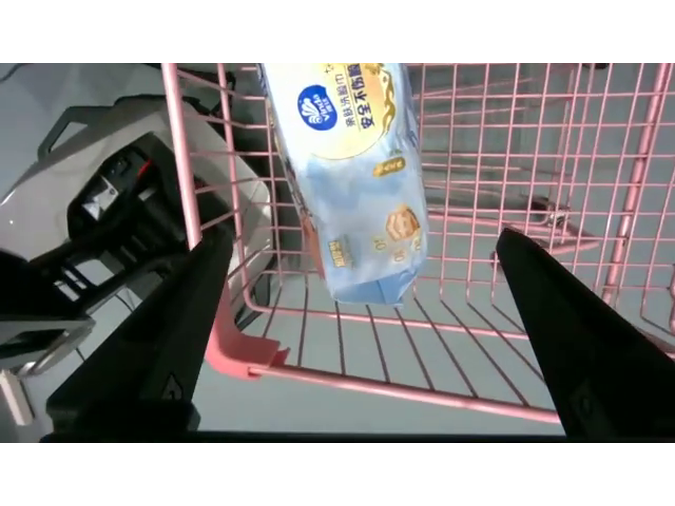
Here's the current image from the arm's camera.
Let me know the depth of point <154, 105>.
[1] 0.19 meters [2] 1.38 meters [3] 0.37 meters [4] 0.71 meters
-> 4
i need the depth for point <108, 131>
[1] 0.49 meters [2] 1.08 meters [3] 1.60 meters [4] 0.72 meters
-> 4
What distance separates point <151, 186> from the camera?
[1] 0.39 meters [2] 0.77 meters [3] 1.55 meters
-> 2
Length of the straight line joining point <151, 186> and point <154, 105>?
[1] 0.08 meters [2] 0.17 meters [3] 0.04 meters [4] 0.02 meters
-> 2
